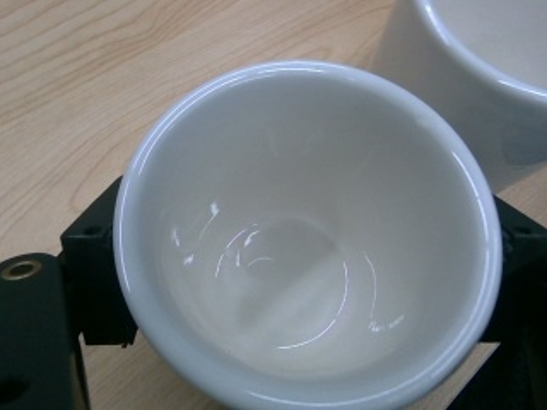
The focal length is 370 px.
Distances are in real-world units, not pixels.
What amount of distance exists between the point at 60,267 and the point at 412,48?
9.2 cm

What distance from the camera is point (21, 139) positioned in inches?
5.50

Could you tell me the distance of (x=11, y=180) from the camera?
0.437 ft

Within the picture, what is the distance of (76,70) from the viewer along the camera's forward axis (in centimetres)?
15.3

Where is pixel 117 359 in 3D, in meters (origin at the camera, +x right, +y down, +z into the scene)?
(-0.049, 0.048, 0.114)

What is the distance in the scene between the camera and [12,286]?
2.60 inches

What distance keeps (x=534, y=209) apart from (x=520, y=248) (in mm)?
88

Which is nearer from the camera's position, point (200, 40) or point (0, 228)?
point (0, 228)

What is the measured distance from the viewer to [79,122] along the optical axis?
144 mm

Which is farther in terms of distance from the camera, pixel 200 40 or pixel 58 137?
pixel 200 40

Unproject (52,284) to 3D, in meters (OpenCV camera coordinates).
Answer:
(-0.041, 0.015, 0.067)

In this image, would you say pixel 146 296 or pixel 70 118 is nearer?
pixel 146 296

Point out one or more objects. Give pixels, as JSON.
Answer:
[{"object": "white wall", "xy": [518, 77]}]

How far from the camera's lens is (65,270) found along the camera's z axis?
0.07 metres

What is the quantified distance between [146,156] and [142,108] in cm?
8.0

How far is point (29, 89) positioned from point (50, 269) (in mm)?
112

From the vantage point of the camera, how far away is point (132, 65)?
0.513ft

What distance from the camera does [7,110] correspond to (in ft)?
0.47
